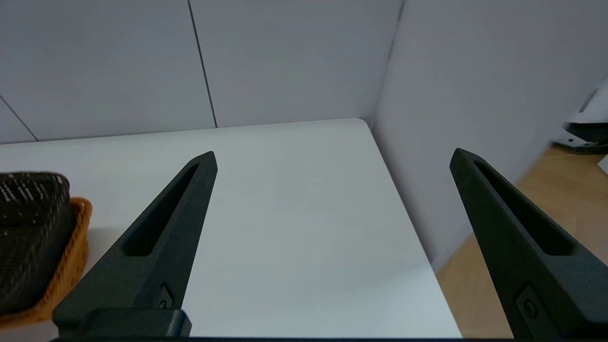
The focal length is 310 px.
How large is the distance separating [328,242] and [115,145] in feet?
1.815

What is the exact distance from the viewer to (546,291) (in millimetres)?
73

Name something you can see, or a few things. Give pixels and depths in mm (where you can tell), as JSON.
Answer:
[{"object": "wooden floor", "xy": [546, 204]}, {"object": "dark basket", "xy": [27, 228], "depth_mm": 515}]

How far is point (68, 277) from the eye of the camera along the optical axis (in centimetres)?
42.9

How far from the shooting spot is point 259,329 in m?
0.457

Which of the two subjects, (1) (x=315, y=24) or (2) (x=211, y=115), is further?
(2) (x=211, y=115)

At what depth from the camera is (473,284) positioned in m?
1.195

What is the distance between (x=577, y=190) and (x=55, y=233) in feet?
6.570

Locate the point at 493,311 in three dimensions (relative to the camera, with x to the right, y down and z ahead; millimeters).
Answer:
(698, 519, 1120)

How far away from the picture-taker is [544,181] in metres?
1.544

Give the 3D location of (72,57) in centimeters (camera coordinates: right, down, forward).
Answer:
(-45.8, -22.4, 60.6)

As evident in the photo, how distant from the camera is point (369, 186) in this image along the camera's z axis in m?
0.664

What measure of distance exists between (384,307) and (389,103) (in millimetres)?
454

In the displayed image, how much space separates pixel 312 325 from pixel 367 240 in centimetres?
18.1

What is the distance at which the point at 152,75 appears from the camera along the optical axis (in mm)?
654

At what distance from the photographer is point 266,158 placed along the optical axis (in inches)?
28.07

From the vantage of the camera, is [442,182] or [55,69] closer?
[442,182]
